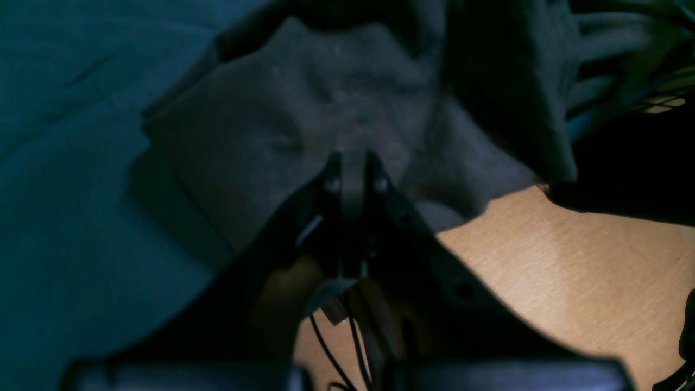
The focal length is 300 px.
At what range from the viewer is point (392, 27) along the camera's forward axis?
170 mm

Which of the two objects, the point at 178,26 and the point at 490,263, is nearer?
the point at 178,26

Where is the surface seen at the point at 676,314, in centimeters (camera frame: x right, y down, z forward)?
(124.5, 44.6, 110.9)

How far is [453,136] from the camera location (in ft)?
0.567

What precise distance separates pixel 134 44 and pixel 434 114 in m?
0.182

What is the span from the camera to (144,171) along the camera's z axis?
0.175m

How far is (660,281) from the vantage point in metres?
1.091

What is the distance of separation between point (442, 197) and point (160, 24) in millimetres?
194

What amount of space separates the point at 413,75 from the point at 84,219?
0.212 m

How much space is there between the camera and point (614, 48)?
0.598 feet

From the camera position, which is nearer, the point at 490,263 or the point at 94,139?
the point at 94,139

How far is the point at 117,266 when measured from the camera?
0.174m

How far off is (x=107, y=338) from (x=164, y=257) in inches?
2.32

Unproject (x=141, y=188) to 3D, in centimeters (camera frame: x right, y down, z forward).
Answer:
(-12.6, -0.6, 17.5)

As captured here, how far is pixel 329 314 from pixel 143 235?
2.743 feet

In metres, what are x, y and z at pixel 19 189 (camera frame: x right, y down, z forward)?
(-0.194, -0.005, 0.167)

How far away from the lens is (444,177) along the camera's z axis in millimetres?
162

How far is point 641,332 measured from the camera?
1095mm

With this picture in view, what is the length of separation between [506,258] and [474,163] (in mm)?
984

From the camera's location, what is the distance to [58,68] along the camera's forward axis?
0.546 feet
